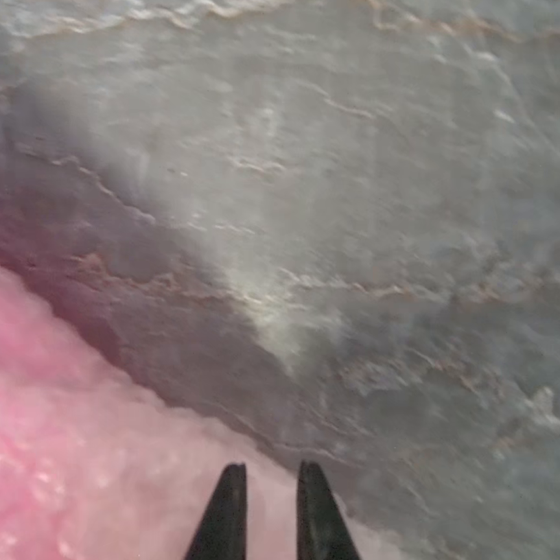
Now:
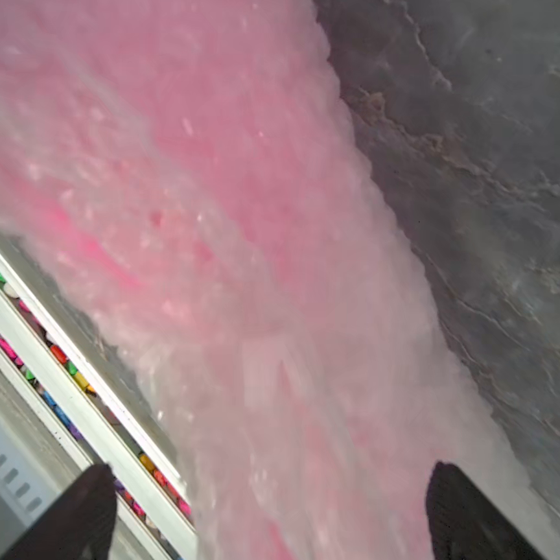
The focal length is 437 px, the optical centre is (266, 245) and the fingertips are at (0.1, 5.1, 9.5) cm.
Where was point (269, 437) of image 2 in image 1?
out of view
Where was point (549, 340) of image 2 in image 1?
[391, 450]
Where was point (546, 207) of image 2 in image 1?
[307, 304]
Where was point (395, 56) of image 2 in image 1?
[90, 212]
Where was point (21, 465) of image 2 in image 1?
out of view
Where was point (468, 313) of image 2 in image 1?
[293, 454]
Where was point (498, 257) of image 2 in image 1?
[289, 377]
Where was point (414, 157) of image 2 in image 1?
[155, 305]
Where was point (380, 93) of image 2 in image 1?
[93, 254]
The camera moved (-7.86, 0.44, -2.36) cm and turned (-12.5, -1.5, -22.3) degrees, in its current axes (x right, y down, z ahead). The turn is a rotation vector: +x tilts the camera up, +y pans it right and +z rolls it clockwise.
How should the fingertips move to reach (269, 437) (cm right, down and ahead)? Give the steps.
In image 1: out of view, so can't triangulate
Depth ~ 10.1 cm
Right of the camera ~ 0.1 cm
Down from the camera ~ 4.1 cm
Offset = (right, down, depth) - fingertips = (0.1, 4.1, 10.1) - (0.1, 5.1, 9.5) = (0.0, -1.0, 0.6) cm
Between the fingers? maybe
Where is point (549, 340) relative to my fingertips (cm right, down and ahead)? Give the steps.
In image 1: (391, 450)
Lens distortion: small
Without the rotation = (391, 450) rotated by (12.5, 1.5, 22.3) degrees = (329, 377)
Shift in x = 329 - 549 = -220 px
Pixels from centre = 329 - 266 = 63 px
Depth = (focal length * move right - pixels from centre * move ahead) / shift = (437 * (-7.86) - 63 * (-2.36)) / (-220) = (-3434.82 - (-148.68)) / (-220) = -3286.14 / (-220) = 14.9 cm
Right of the camera ~ 9.6 cm
Down from the camera ~ 3.0 cm
Offset = (right, down, depth) - fingertips = (9.6, 3.0, 14.9) - (0.1, 5.1, 9.5) = (9.5, -2.1, 5.4) cm
Between the fingers? no
